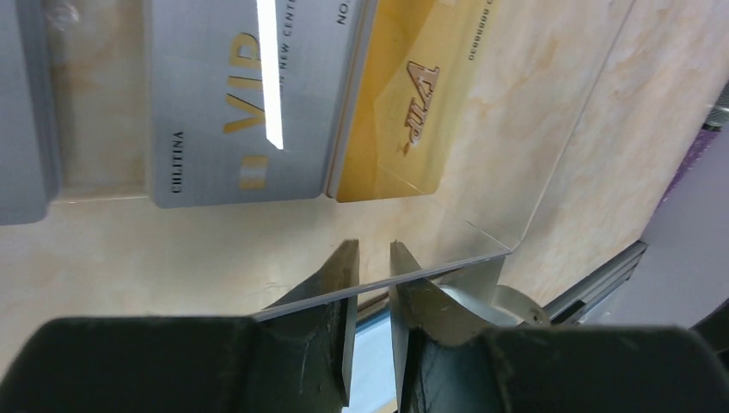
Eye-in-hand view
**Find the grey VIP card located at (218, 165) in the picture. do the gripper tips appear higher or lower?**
lower

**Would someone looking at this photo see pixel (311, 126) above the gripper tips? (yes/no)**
yes

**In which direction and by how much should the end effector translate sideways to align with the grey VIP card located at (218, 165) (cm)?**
4.6 cm to the left

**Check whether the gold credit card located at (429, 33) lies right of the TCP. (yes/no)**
yes

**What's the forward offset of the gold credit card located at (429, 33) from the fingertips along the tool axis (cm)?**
6.0 cm

